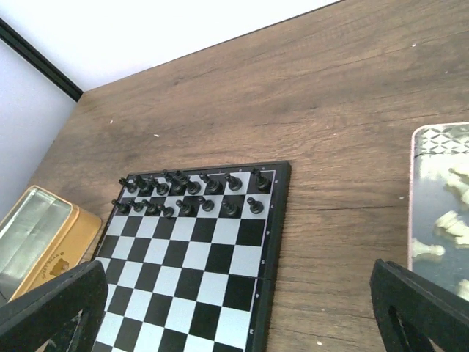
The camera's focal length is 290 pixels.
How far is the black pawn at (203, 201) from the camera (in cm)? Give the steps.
Physical size ~ 2.3 cm
Opposite edges: (198, 196), (211, 209)
Size in pixels = sqrt((211 - 198)**2 + (209 - 196)**2) = 18 px
Depth = focal length * physical size / size in pixels = 290 * 2.3 / 18 = 37.1 cm
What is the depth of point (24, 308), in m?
0.062
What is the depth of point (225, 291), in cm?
29.4
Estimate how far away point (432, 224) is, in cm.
25.3
